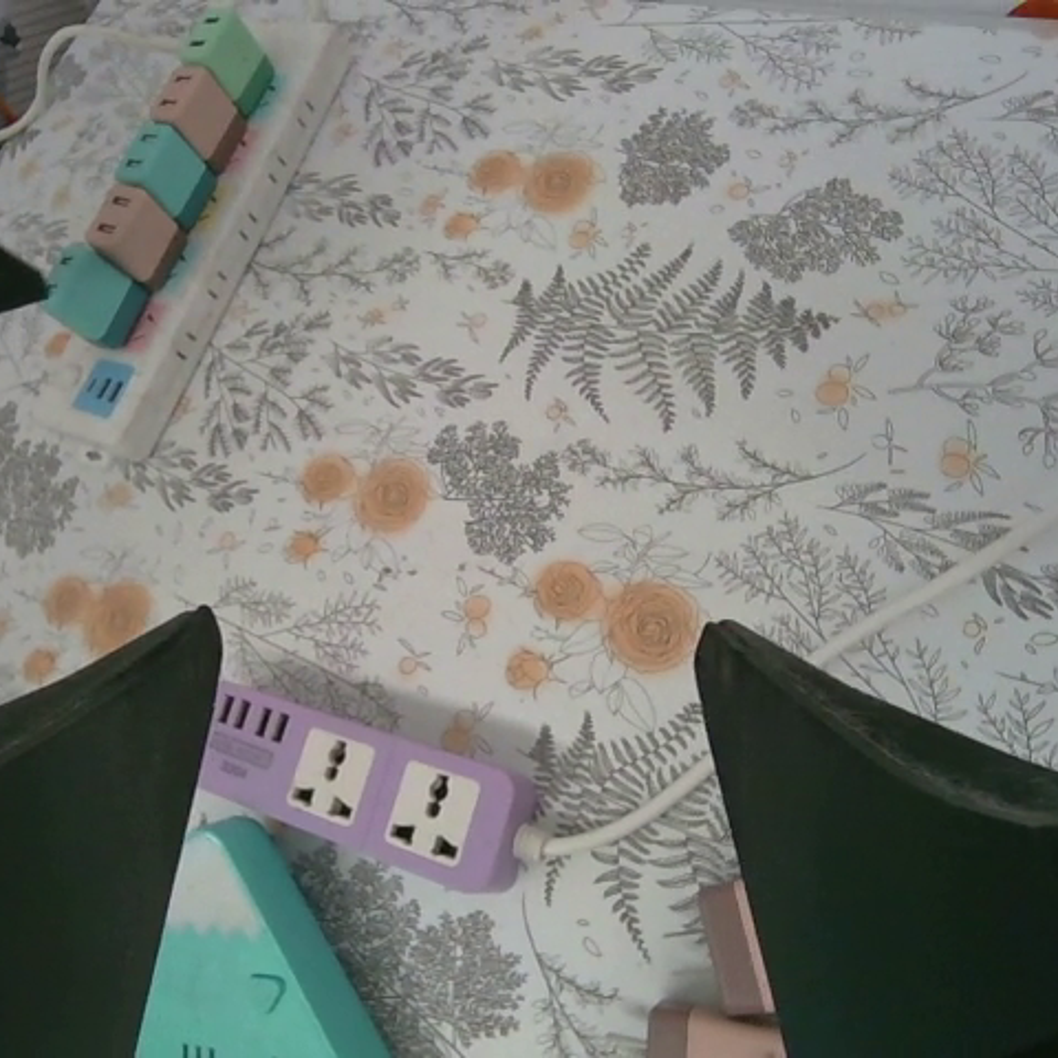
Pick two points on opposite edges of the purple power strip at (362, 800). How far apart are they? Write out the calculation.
True span ≈ 4.8 cm
Opposite edges: (347, 848), (384, 733)
Apparent span = √((384 - 347)² + (848 - 733)²) = 121 px
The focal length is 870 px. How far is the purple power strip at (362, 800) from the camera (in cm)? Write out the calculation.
Depth = focal length × true span / apparent span = 870 × 4.8 / 121 = 34.5 cm
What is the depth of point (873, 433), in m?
0.365
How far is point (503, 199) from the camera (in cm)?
48.1
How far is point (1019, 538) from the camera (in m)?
0.309
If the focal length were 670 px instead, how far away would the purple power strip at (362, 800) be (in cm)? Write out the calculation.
Depth = focal length × true span / apparent span = 670 × 4.8 / 121 = 26.6 cm
